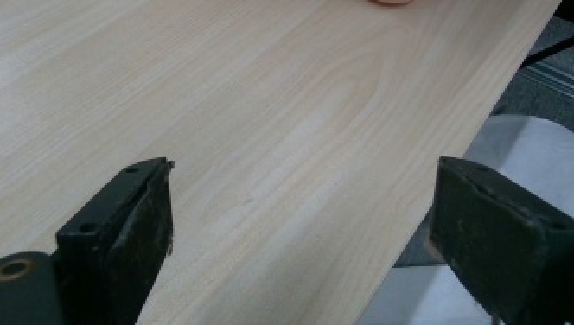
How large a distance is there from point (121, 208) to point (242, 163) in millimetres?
89

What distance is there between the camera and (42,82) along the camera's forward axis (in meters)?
0.18

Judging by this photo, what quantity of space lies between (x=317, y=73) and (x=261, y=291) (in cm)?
11.0

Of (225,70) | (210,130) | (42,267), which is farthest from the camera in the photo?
(225,70)

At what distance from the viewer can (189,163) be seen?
0.521 feet

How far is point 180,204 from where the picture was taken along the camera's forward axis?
5.86 inches

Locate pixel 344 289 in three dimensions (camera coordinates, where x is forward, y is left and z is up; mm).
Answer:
(136, -21, -45)

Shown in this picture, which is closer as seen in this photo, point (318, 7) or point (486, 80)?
point (486, 80)

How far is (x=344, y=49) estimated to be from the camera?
0.660ft

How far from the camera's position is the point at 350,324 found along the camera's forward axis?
13.0cm

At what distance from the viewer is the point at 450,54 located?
0.666 feet

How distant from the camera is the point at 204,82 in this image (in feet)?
0.60

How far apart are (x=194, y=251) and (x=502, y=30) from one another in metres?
0.21

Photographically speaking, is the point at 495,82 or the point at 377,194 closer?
the point at 377,194

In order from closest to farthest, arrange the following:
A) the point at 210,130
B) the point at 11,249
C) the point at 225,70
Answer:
the point at 11,249 → the point at 210,130 → the point at 225,70

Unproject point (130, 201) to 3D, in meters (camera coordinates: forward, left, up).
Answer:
(0.076, 0.032, -0.008)

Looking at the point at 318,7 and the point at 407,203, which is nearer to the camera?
the point at 407,203

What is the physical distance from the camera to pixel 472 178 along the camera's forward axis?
86 mm

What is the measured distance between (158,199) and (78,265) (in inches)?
1.06

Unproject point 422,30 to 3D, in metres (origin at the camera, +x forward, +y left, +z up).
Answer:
(0.213, -0.077, 0.075)

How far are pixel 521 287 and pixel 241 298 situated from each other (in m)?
0.09

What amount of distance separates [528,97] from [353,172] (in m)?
1.05

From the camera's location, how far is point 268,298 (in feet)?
0.43
